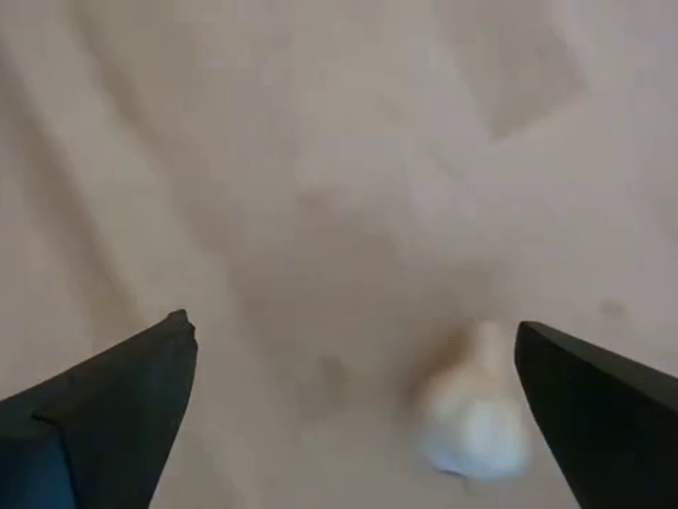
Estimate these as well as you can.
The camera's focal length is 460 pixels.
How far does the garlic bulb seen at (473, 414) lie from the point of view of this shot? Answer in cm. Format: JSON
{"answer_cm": 17.9}
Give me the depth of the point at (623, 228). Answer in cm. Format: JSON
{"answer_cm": 20.7}
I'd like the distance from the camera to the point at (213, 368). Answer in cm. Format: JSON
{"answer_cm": 22.2}
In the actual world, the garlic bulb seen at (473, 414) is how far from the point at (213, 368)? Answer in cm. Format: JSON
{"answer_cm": 12.2}
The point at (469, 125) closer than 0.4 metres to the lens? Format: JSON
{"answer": true}
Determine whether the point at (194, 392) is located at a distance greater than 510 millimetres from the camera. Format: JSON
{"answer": false}
